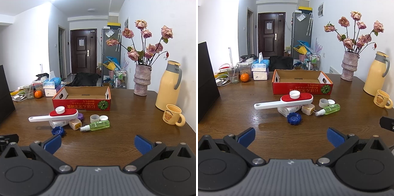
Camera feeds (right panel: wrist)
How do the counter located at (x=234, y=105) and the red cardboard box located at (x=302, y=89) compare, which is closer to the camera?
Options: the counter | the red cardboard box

the counter

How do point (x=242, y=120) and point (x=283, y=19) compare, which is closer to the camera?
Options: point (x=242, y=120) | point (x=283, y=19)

point (x=242, y=120)

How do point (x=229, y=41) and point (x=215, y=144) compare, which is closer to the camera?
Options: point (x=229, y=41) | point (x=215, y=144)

point (x=215, y=144)

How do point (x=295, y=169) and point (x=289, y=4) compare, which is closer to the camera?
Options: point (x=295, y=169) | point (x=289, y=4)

point (x=295, y=169)

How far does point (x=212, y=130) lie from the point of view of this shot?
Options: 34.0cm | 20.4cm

34.0cm

